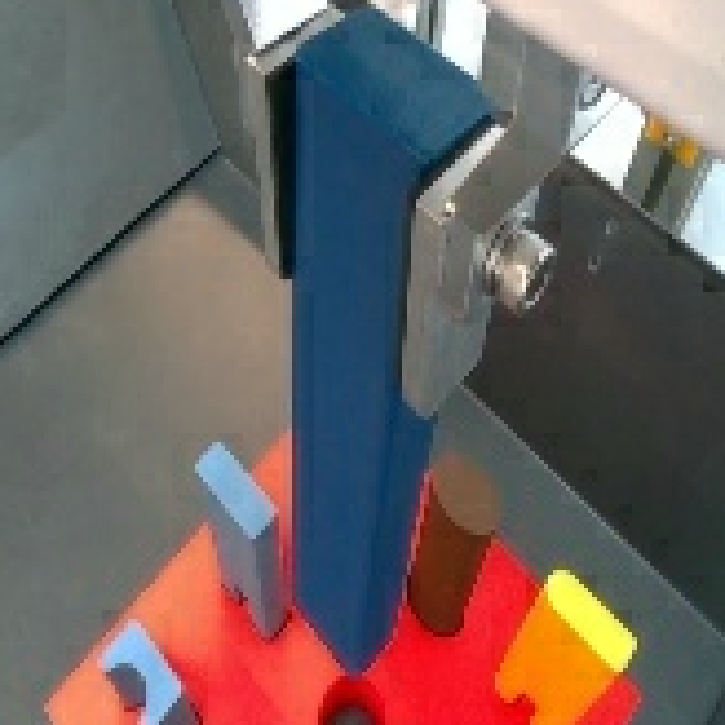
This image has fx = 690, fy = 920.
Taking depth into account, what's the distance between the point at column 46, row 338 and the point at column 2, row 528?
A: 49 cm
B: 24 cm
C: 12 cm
C
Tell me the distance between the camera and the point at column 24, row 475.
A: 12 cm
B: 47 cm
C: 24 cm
B
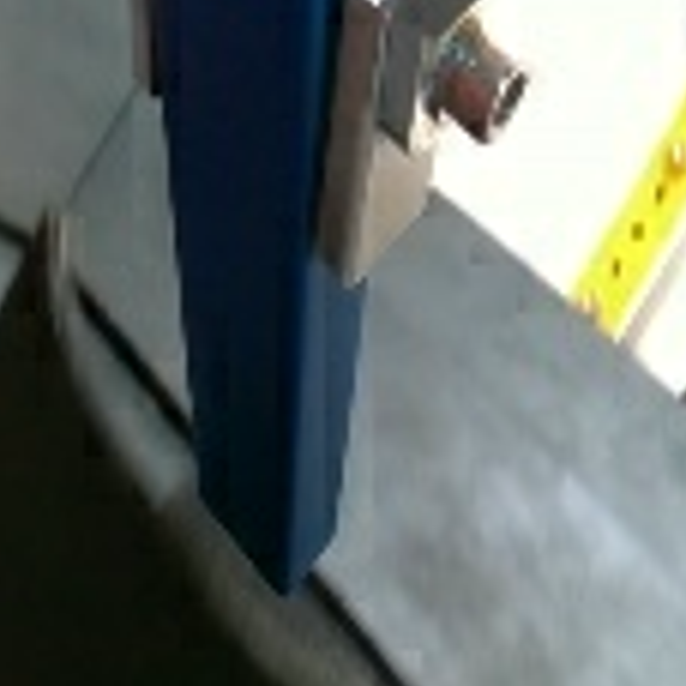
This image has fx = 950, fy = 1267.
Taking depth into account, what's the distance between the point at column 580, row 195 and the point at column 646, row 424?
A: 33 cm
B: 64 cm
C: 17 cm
C
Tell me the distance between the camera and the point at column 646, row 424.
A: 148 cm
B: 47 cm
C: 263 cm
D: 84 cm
B
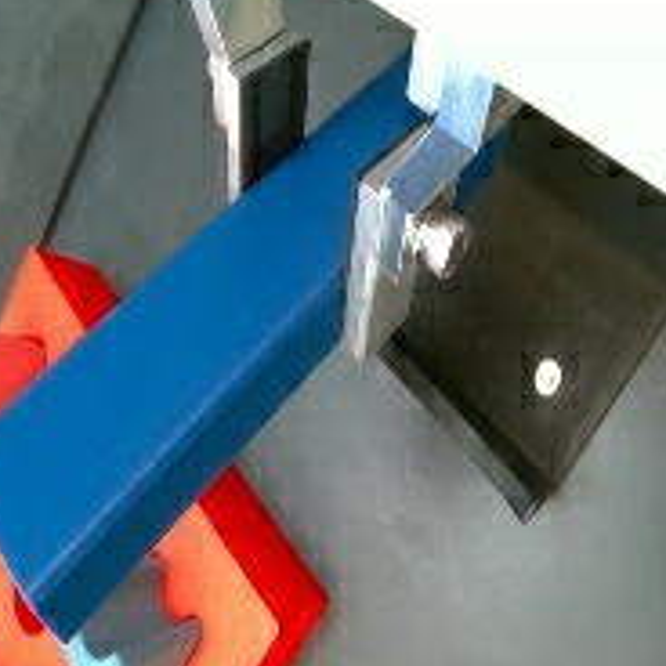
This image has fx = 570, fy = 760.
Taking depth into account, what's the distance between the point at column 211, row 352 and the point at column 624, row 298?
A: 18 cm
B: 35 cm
A
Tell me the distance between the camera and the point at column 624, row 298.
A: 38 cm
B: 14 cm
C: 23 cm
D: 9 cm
C
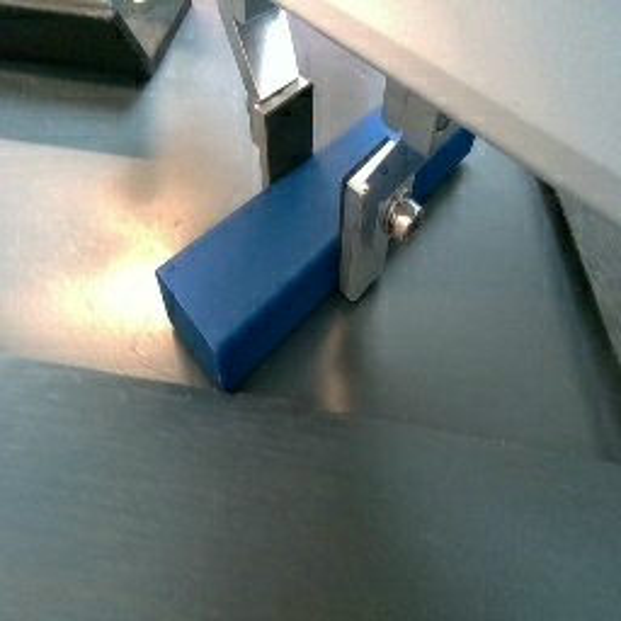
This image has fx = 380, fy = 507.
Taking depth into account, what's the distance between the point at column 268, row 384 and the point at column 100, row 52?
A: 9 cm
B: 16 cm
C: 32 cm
B
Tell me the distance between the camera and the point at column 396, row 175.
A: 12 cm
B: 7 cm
A
